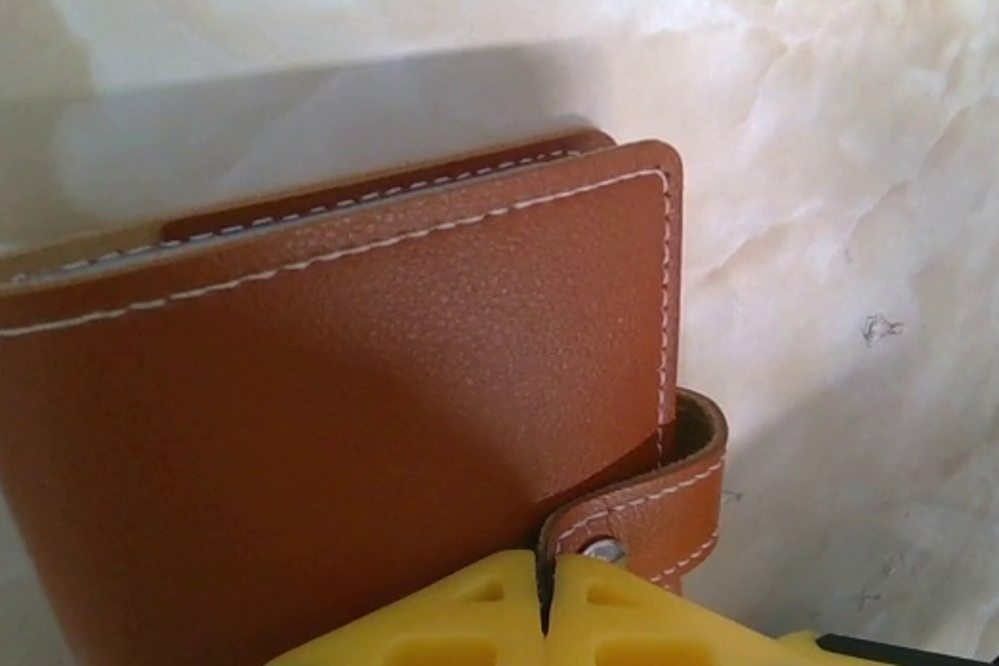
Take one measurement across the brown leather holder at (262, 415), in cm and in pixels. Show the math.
True size: about 7.3 cm
Edge pixels: (21, 529), (674, 372)
Size in the image = sqrt((674 - 21)^2 + (529 - 372)^2) = 672 px
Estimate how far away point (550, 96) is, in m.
0.10
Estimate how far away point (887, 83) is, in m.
0.14
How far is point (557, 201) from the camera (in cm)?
8.1
